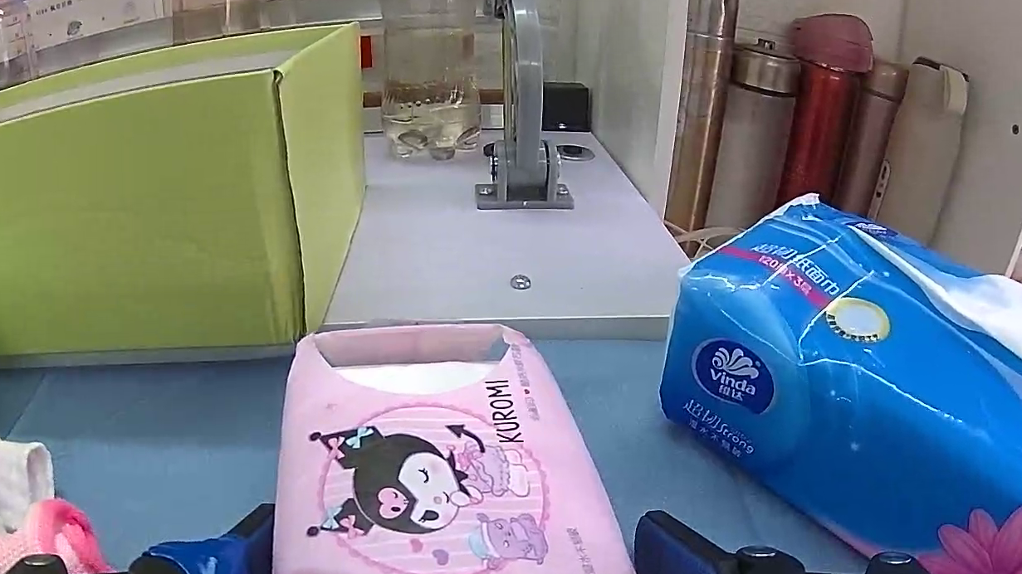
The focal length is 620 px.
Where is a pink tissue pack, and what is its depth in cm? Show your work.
Pixel: (447, 536)
Edge pixels: (275, 517), (612, 512)
Apparent size = √((612 - 275)² + (517 - 512)²) = 337 px
Physical size ≈ 6.4 cm
Depth = focal length · physical size / apparent size = 620 · 6.4 / 337 = 11.8 cm
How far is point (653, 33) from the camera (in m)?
0.275
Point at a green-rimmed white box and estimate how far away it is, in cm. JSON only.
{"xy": [171, 202], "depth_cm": 16.8}
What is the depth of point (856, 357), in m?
0.131
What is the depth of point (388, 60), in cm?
33.0
